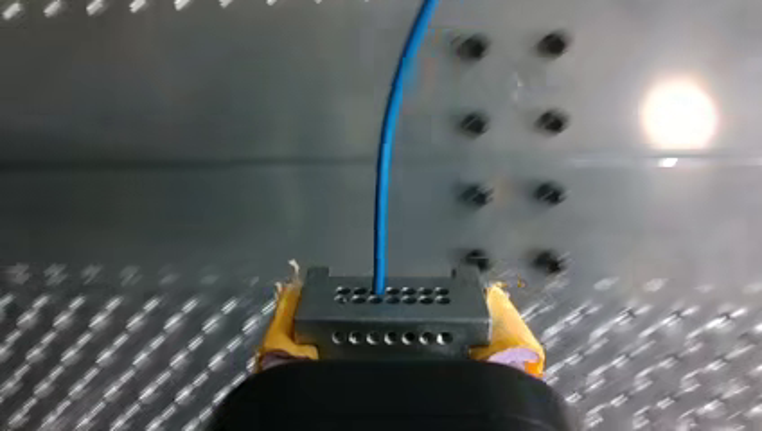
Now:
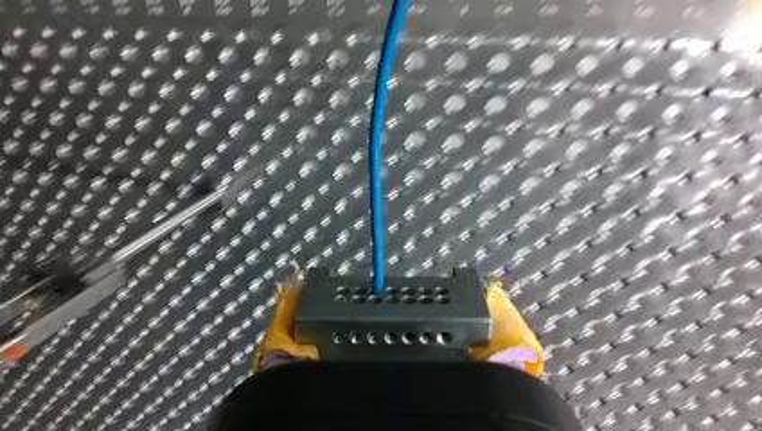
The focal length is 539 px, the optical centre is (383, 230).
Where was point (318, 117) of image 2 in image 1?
[119, 381]
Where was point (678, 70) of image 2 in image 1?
hidden
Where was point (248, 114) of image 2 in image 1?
[48, 378]
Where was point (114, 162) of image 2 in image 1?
out of view
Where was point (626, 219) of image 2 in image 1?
out of view
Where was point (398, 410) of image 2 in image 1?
on the gripper
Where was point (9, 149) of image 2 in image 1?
out of view
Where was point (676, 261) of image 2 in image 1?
out of view
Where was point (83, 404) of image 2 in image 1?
out of view
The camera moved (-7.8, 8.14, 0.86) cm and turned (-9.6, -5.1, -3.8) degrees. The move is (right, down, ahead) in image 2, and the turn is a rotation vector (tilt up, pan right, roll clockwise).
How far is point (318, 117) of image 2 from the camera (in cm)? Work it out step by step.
Match in image 1: (119, 381)
Lens distortion: small
Corrected for the turn = (119, 381) rotated by (9.6, 5.1, 3.8) degrees = (177, 268)
Parallax in y = 268 - 117 = 151 px
Pixels from centre = 268 - 230 = 38 px
Depth = (focal length * move down - pixels from centre * move ahead) / parallax = (539 * 8.14 - 38 * 0.86) / 151 = (4387.46 - 32.68) / 151 = 4354.78 / 151 = 28.8 cm
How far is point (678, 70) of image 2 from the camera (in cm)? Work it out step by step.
Match in image 1: hidden, so can't triangulate
Depth by eye ~ 24.1 cm
